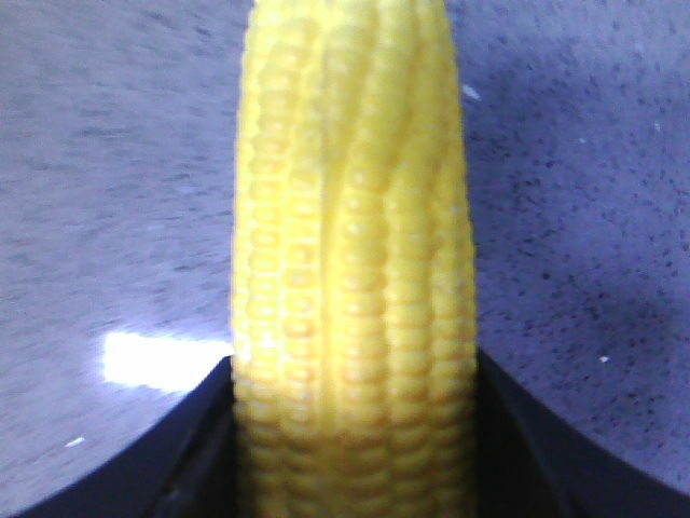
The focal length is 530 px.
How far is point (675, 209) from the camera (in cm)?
19.8
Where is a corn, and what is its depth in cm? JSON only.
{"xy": [353, 301], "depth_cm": 8.2}
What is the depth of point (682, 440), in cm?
19.7
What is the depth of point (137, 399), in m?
0.214
